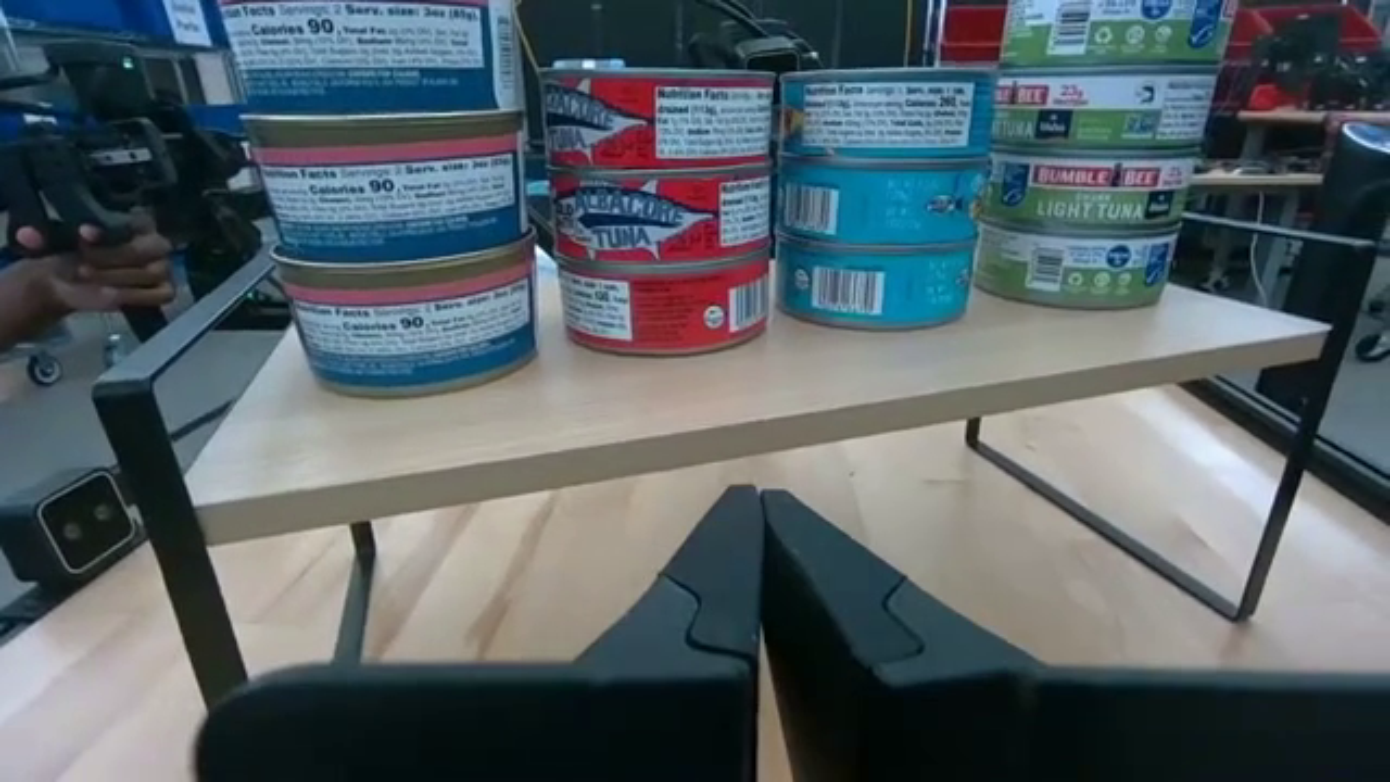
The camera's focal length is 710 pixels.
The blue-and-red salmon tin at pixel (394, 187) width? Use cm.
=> The width across the blue-and-red salmon tin at pixel (394, 187) works out to 4.0 centimetres.
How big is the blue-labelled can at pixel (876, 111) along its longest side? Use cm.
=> The length of the blue-labelled can at pixel (876, 111) is about 7.5 centimetres.
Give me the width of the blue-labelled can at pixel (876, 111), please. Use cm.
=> Measured across, the blue-labelled can at pixel (876, 111) comes to 2.9 centimetres.
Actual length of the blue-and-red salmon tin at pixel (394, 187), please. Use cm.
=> The longest side of the blue-and-red salmon tin at pixel (394, 187) is approximately 7.4 centimetres.
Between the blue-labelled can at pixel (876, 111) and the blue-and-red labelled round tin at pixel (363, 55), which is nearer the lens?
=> Weighing the blue-and-red labelled round tin at pixel (363, 55) against the blue-labelled can at pixel (876, 111) for camera distance, the nearer is the blue-and-red labelled round tin.
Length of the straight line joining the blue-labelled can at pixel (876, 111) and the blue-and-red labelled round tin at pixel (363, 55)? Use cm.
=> The blue-labelled can at pixel (876, 111) and the blue-and-red labelled round tin at pixel (363, 55) are 16.5 centimetres apart.
